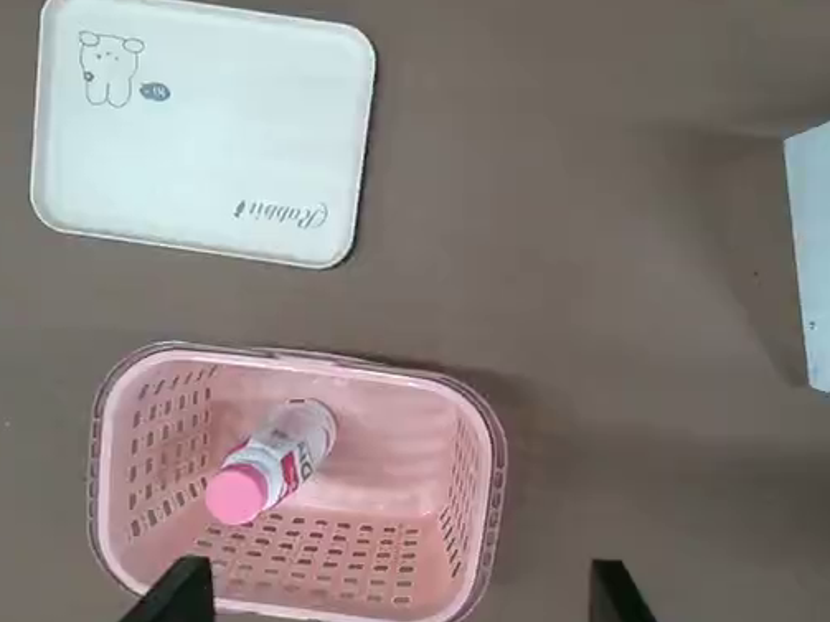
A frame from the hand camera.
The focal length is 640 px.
Q: Horizontally speaking, is the bottle near (284, 451) right of the tool tip? Format: JSON
A: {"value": false}
Q: lateral offset of the pink cap near (236, 492) from the end effector's fingertips. Give it in millimetres. Format: JSON Count right as positive.
A: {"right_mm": -132}
Q: Along the gripper's axis, how far is the pink cap near (236, 492) ahead of the jaws, in millimetres? Format: JSON
A: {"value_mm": 261}
Q: How far past the fingertips, in the pointing direction, is the bottle near (284, 451), in millimetres? Format: JSON
A: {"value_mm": 316}
